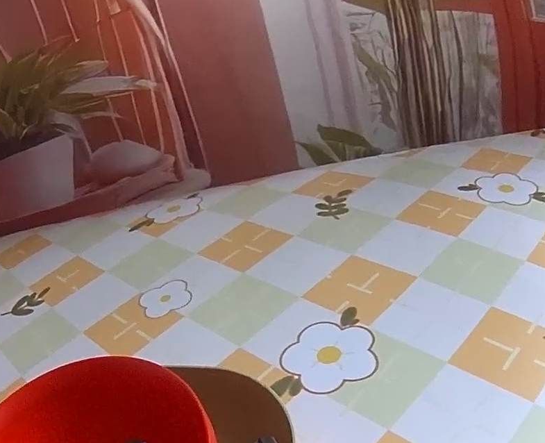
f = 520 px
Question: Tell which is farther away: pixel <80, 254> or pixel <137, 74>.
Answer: pixel <137, 74>

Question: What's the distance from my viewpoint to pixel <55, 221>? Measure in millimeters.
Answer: 641 millimetres

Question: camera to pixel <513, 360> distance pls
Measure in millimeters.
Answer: 266 millimetres

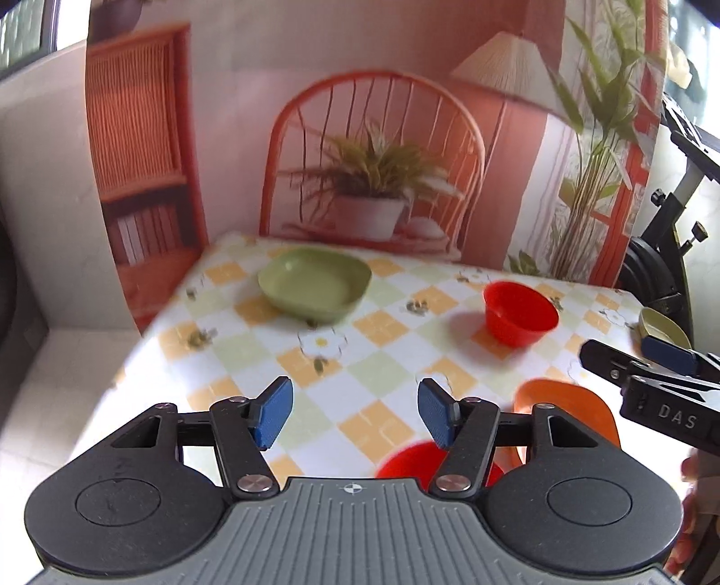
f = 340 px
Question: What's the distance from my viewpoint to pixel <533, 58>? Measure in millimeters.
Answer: 436 millimetres

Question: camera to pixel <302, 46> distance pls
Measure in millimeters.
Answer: 416 millimetres

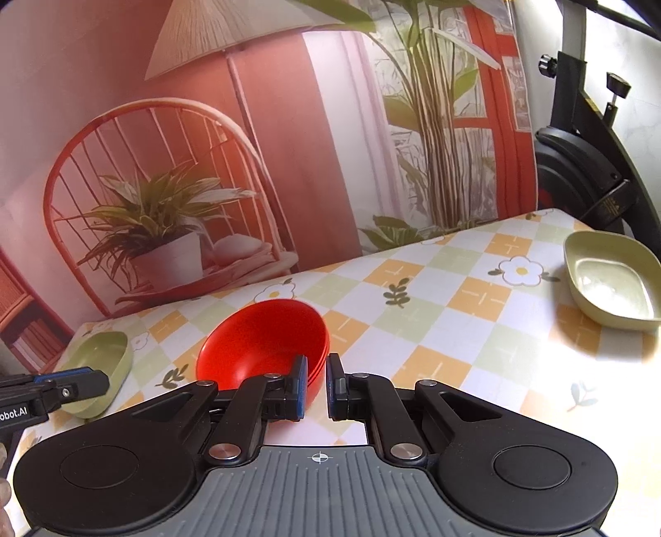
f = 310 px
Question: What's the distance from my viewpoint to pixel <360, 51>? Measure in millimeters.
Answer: 358 millimetres

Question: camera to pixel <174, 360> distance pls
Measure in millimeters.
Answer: 356 millimetres

